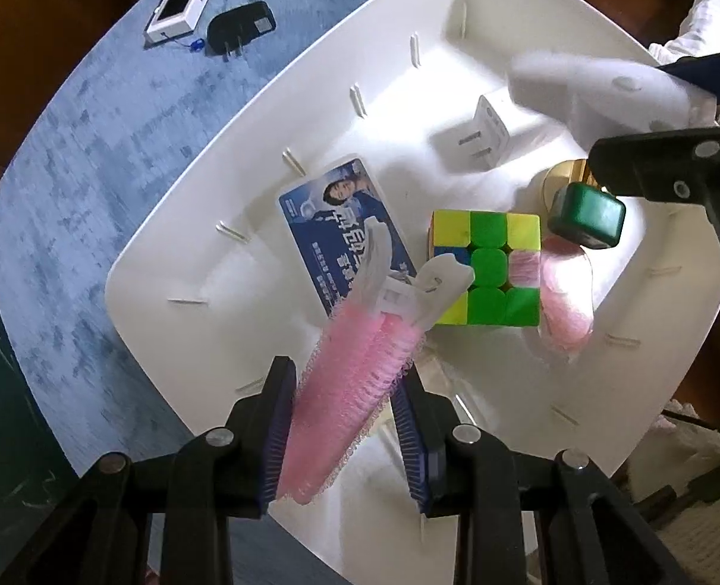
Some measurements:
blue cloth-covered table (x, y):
(113, 125)
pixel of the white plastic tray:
(196, 239)
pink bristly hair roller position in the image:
(351, 387)
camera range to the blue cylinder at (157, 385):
No blue cylinder visible
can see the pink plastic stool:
No
